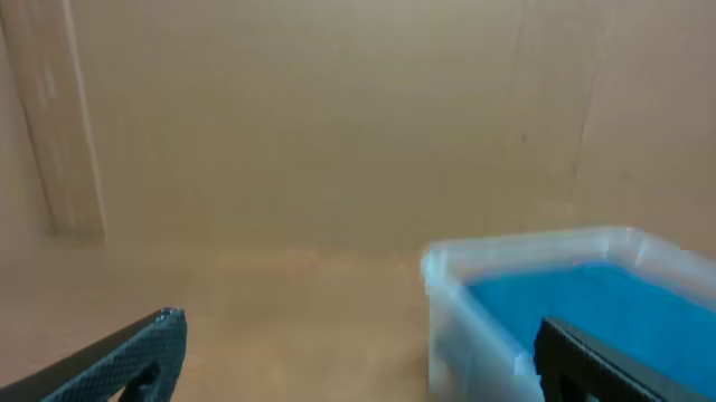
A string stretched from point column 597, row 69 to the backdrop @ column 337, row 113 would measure 42.4 cm.
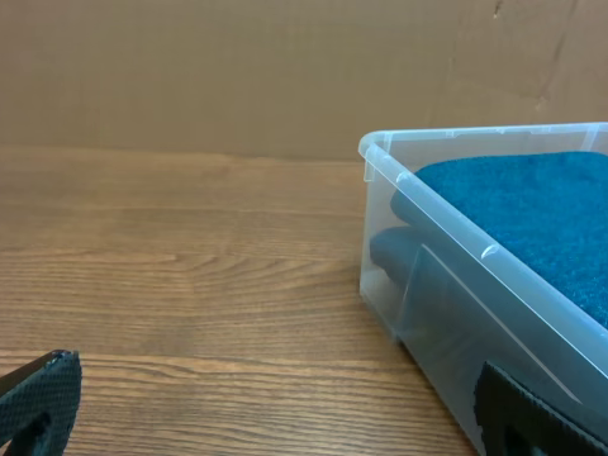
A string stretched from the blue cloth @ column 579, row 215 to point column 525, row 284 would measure 9.6 cm.
